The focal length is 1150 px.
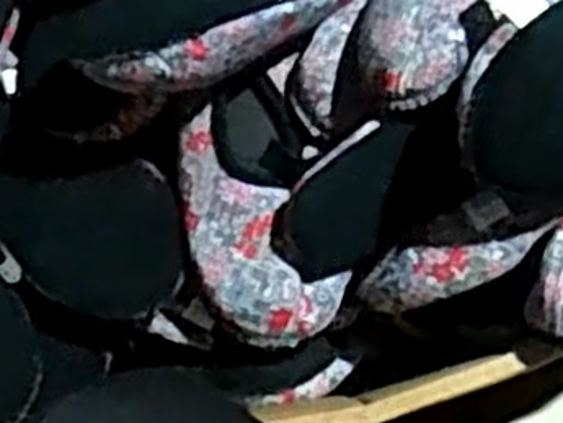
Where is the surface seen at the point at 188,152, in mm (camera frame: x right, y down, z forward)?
(-55, -35, 687)

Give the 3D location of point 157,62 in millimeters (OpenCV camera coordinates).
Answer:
(-66, -79, 617)

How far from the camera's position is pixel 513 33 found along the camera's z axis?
0.578m

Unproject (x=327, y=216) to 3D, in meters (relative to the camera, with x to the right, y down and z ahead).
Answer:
(0.026, 0.003, 0.643)

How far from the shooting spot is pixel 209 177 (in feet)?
2.200

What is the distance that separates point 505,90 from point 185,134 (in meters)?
0.208

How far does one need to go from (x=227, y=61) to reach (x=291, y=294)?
135 millimetres

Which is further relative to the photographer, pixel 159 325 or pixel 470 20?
pixel 159 325

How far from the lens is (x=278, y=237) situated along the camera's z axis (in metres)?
0.651

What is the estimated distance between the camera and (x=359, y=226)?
64.6cm

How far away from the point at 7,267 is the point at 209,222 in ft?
0.418

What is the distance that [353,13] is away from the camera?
68.5 centimetres

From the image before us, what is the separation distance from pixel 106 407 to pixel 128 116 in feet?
0.913

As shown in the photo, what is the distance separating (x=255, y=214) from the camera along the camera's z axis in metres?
0.651

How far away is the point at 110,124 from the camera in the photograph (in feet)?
2.247

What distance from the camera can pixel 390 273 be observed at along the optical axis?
0.640m

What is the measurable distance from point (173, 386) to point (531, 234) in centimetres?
24.9

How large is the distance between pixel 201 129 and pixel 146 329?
124mm

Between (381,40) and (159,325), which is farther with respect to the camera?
(159,325)

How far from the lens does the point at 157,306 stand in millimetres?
685
